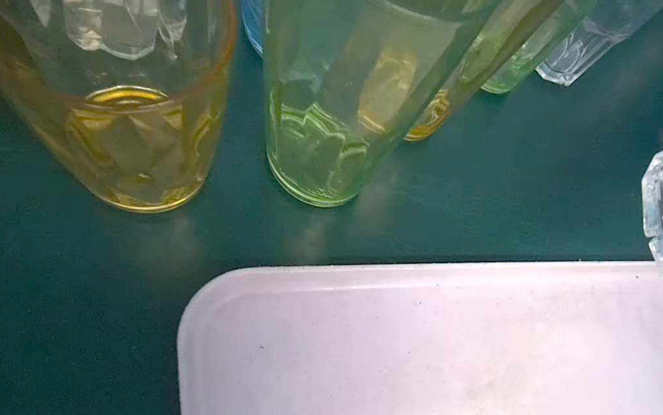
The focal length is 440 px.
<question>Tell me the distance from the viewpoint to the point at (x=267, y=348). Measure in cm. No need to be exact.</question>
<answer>Maybe 22cm.</answer>
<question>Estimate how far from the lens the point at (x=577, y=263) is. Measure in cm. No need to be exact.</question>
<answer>28cm, roughly.</answer>
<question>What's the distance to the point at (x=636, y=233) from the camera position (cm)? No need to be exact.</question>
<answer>Depth: 32cm.</answer>
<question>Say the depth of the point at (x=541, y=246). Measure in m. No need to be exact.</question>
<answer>Close to 0.29m.</answer>
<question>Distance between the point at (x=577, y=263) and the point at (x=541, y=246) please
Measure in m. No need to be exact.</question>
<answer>It's about 0.03m.</answer>
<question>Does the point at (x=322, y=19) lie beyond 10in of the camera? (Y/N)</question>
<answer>N</answer>
